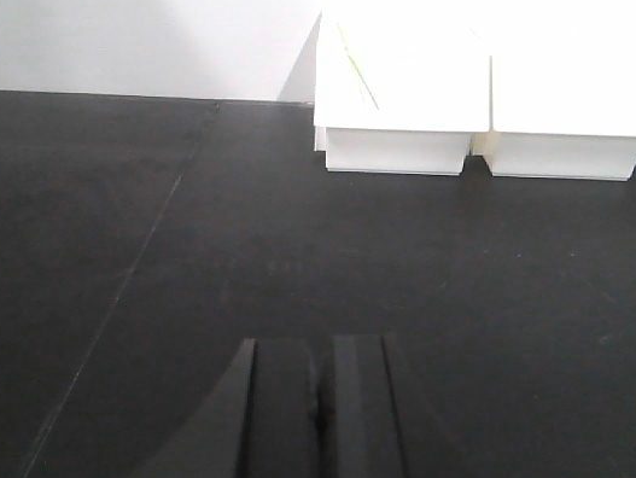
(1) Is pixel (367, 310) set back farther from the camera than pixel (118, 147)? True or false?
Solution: False
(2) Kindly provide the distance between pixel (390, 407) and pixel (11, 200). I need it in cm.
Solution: 49.1 cm
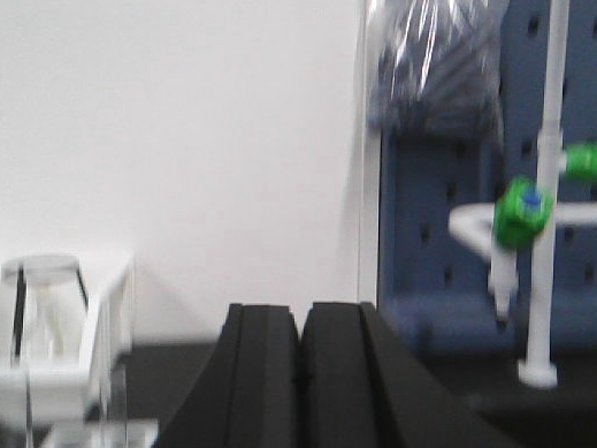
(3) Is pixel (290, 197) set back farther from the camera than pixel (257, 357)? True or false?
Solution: True
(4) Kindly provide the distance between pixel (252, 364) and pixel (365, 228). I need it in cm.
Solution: 71.0 cm
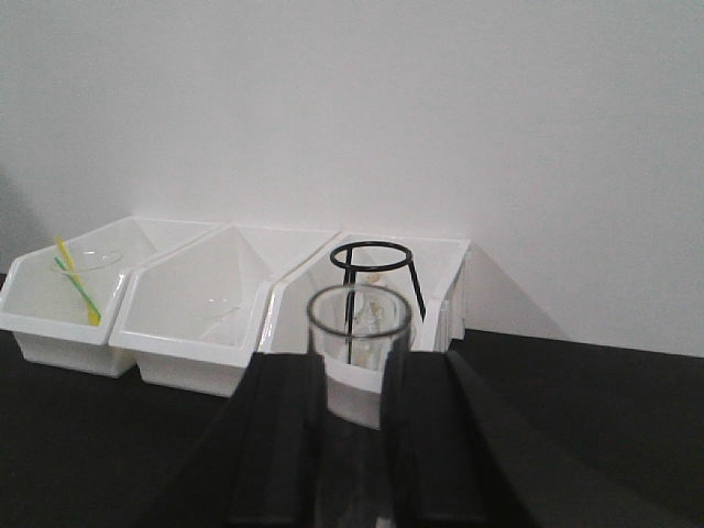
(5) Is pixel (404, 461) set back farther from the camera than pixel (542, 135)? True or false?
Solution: False
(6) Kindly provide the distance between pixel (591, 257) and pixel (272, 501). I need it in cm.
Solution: 57.5 cm
